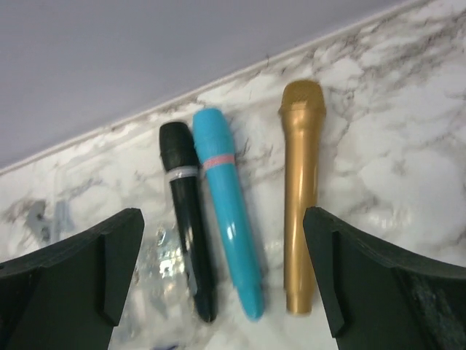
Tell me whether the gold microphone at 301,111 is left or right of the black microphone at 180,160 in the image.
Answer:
right
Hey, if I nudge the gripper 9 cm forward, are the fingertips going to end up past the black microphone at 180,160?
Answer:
no
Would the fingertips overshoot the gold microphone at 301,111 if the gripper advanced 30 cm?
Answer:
yes
